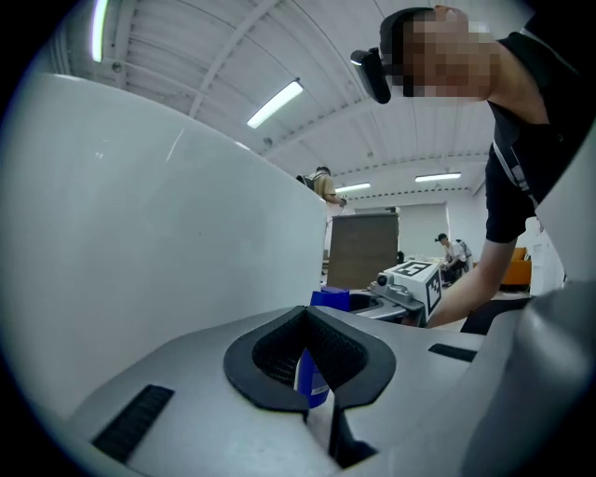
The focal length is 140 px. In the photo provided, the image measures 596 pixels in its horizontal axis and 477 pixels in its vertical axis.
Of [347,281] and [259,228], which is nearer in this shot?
[259,228]

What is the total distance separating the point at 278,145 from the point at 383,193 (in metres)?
4.01

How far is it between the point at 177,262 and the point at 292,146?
3.65m

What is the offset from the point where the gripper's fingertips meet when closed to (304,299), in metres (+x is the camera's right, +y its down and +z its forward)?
(-0.002, 0.075, 0.169)

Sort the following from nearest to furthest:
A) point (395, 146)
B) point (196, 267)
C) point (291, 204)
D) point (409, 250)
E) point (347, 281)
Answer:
point (196, 267) → point (291, 204) → point (347, 281) → point (395, 146) → point (409, 250)

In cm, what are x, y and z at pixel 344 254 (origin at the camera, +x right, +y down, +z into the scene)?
(31.4, 12.6, 100.1)

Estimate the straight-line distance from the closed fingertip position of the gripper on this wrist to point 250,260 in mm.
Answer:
107

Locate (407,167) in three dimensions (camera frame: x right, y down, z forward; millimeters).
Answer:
(2597, -1726, 2752)

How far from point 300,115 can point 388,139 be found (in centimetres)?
185.1

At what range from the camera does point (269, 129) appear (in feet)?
8.22

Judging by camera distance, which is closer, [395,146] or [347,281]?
[347,281]

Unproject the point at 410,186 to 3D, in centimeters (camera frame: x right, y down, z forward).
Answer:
(359.6, -168.1, 382.0)

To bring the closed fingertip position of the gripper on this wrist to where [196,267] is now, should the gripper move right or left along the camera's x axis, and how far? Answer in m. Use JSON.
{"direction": "left", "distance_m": 0.120}

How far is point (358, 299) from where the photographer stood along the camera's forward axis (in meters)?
0.22

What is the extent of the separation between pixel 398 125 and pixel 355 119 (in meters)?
0.83

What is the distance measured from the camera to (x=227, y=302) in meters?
0.16

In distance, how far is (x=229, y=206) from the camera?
15.7 cm

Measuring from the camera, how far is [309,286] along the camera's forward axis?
0.29 m

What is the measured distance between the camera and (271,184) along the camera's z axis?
0.21 metres

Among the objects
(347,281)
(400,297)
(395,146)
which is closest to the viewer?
(400,297)

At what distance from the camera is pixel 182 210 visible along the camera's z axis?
0.385 feet

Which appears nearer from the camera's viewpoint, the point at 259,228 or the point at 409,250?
the point at 259,228

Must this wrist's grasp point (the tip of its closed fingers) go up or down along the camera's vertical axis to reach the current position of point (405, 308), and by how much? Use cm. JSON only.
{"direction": "down", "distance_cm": 4.1}

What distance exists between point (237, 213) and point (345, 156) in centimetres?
379.0

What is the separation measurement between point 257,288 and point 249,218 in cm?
9.9

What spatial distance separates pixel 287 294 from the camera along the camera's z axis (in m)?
0.24

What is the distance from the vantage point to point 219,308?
14.7 cm
